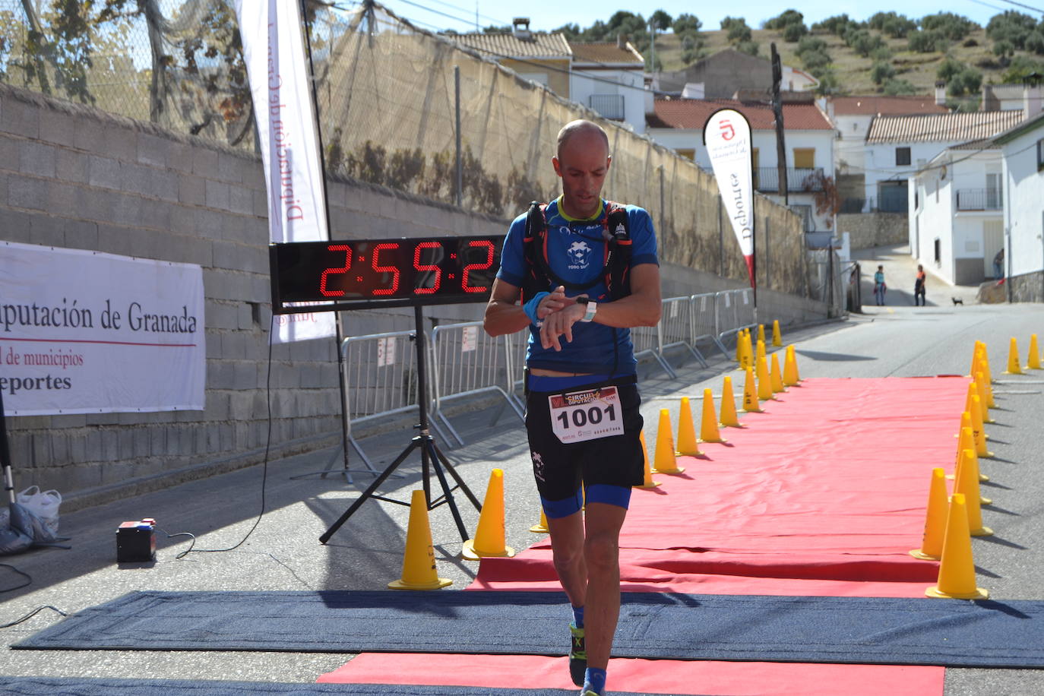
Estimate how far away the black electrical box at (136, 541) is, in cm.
700.0
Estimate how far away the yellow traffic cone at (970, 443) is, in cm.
727.7
